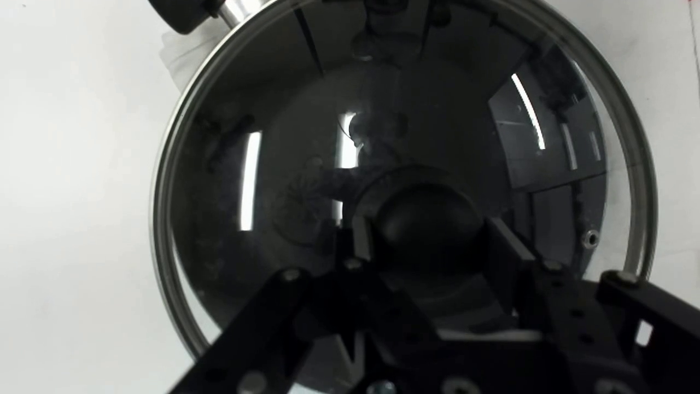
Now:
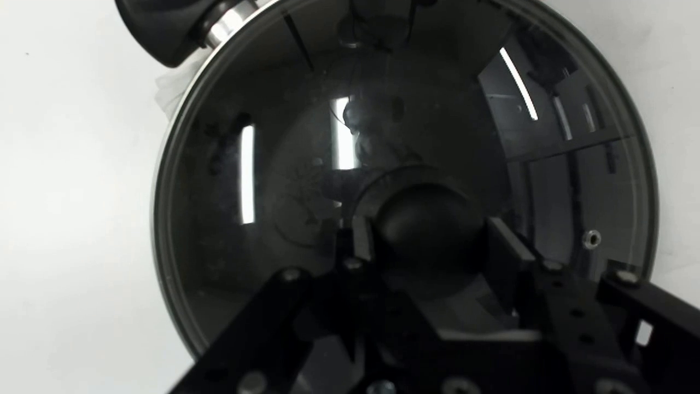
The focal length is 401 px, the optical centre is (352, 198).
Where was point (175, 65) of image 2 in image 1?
[185, 33]
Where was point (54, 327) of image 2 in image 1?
[53, 263]
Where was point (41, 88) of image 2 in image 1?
[46, 31]
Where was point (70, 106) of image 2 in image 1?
[75, 53]
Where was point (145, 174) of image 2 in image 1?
[146, 128]
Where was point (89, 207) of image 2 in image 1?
[90, 154]
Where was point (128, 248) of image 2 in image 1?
[126, 196]
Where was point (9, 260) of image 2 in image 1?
[10, 197]
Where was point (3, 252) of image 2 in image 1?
[4, 189]
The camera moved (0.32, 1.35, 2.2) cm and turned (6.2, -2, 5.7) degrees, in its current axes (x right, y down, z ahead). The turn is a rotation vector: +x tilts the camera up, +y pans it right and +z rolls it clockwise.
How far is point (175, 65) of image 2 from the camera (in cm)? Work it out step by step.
In image 1: (185, 33)
Lens distortion: small
Without the rotation = (185, 33) rotated by (-6.2, 2, -5.7) degrees = (194, 99)
Shift in y = 99 - 65 = 34 px
Pixels from centre = 99 - 198 = -99 px
Depth = (focal length * move down - pixels from centre * move ahead) / shift = (401 * 1.35 - (-99) * 2.2) / 34 = (541.35 - (-217.8)) / 34 = 759.15 / 34 = 22.3 cm
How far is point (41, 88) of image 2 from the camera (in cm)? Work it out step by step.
In image 1: (46, 31)
Lens distortion: small
Without the rotation = (46, 31) rotated by (-6.2, 2, -5.7) degrees = (65, 112)
Shift in x = 65 - 41 = 24 px
Pixels from centre = 65 - 352 = -287 px
Depth = (focal length * move right - pixels from centre * move ahead) / shift = (401 * 0.32 - (-287) * 2.2) / 24 = (128.32 - (-631.4)) / 24 = 759.72 / 24 = 31.7 cm
